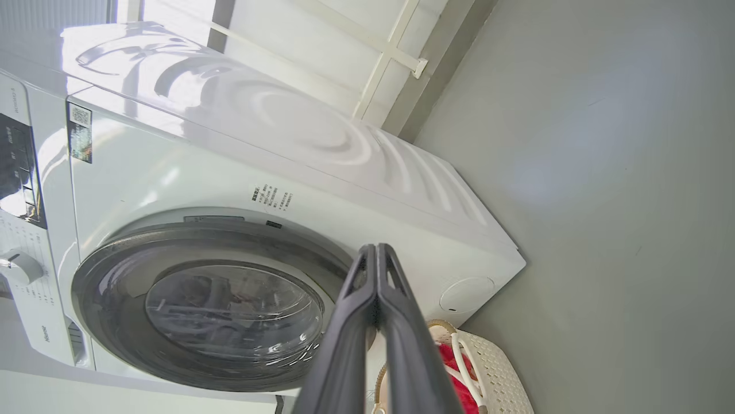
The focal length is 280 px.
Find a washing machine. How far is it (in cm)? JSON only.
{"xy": [200, 193], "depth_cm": 36.4}
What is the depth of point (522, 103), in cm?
71.9
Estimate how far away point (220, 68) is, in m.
0.57
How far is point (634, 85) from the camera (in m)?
0.47
